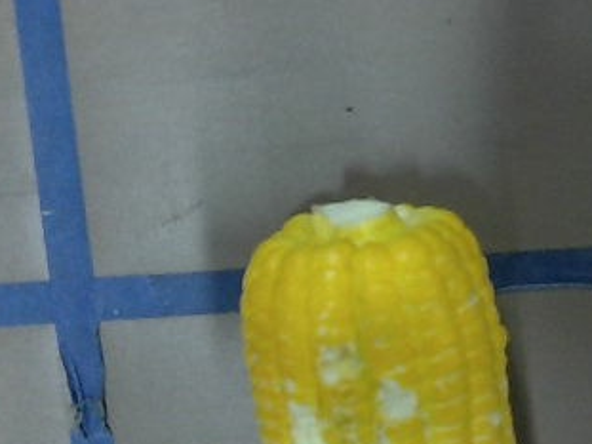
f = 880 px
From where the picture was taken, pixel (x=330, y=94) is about 20 centimetres away.
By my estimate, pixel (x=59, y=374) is 22 centimetres from the camera.
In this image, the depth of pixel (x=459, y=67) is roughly 19 centimetres.
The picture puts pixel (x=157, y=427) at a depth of 22 centimetres.
